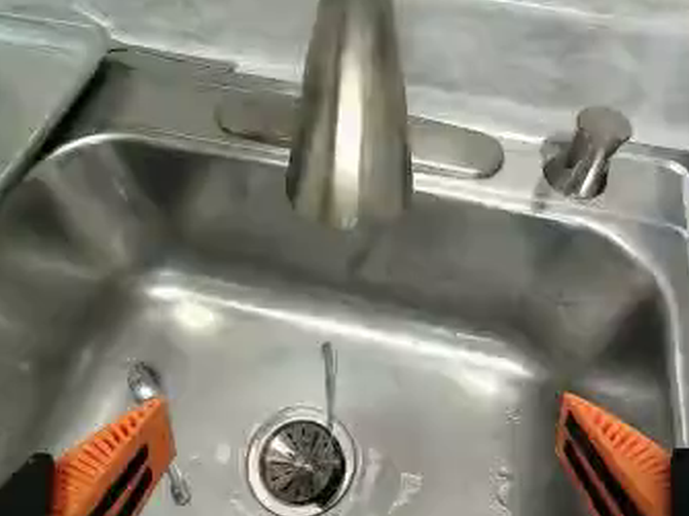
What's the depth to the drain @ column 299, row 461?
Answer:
503 millimetres
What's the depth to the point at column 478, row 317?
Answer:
529 millimetres
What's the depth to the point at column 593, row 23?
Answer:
403 millimetres
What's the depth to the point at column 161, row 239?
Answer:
554 millimetres
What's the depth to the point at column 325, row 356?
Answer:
556 millimetres
